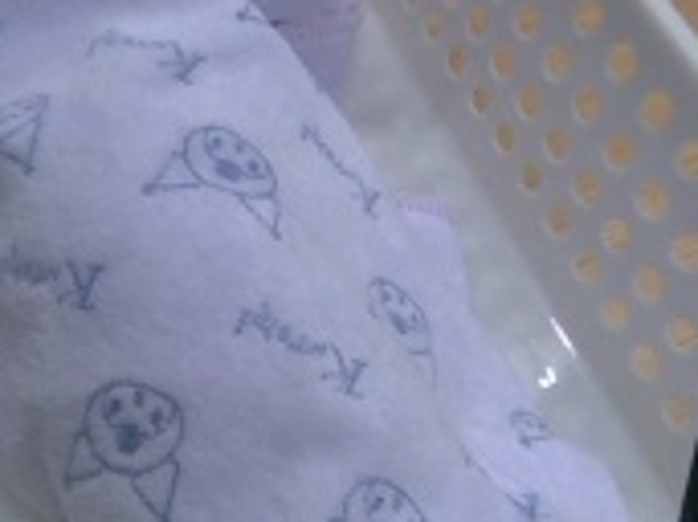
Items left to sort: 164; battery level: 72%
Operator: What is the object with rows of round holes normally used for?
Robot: Holding or storing items
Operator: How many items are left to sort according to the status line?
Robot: 164 items
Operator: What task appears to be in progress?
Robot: Probably handling fabric in or near a basket
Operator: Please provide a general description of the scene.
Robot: A pale lavender-white fabric printed with simple dark cartoon faces and lettering fills much of the view. To the right is a light-coloured plastic surface with rows of round holes, through which an orange-tan colour is visible. The image is somewhat blurry.
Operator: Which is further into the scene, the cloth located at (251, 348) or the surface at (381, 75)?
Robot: I think the surface at (381, 75).
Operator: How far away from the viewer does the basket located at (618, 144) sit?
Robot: Around 242 mm.
